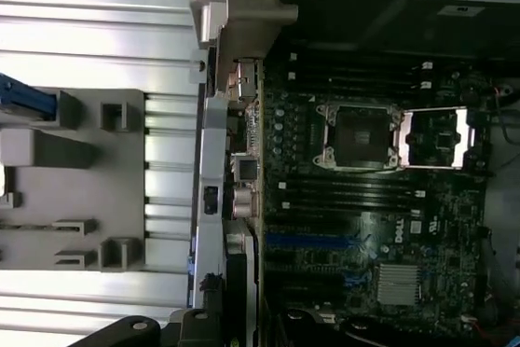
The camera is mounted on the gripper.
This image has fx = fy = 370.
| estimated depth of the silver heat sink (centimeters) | 40.0 |
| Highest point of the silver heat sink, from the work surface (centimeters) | 2.0 |
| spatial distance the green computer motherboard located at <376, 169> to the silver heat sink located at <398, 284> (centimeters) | 12.9 |
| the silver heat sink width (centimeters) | 4.4 |
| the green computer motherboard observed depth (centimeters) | 40.1 |
